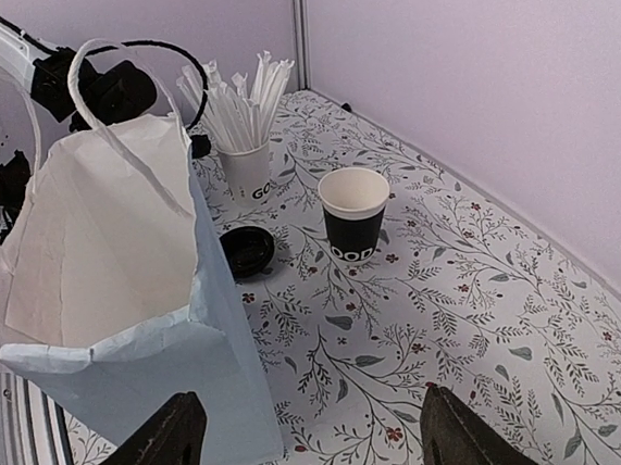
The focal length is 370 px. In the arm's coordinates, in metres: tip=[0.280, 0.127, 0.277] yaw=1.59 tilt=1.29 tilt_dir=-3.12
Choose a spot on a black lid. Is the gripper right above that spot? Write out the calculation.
Black lid: pixel (249, 246)
Where the gripper would land: below the image
Gap right in the image ≈ -0.089 m
Gap up in the image ≈ 0.338 m
Image right, in the arm's axes = (cos(yaw), sin(yaw)) = (cos(1.59), sin(1.59)) = (-0.019, 1.000)
Image up, in the arm's axes = (-sin(yaw), cos(yaw)) = (-1.000, -0.019)
Move = gap right × image right + gap up × image up = -0.089 × (-0.019, 1.000) + 0.338 × (-1.000, -0.019) = (-0.336, -0.095) m
Goal = tip + move = (0.280, 0.127) + (-0.336, -0.095) = (-0.056, 0.032) m
Distance to move = √((-0.336)² + (-0.095)²) = 0.349 m
Lined up (within 0.02 m)? 0.349 ≥ 0.02, so no
